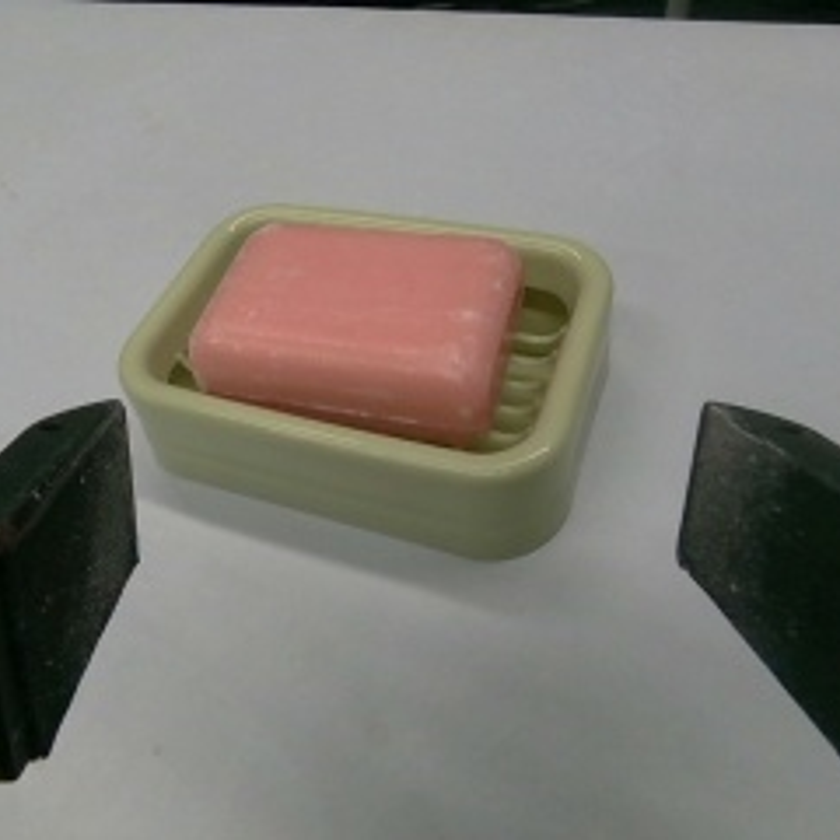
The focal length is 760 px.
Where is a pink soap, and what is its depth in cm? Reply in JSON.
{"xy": [355, 323], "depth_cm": 18.1}
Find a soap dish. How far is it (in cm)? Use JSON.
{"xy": [477, 498], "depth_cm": 17.1}
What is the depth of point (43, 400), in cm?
25.0
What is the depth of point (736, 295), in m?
0.227
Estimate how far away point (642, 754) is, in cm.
15.5
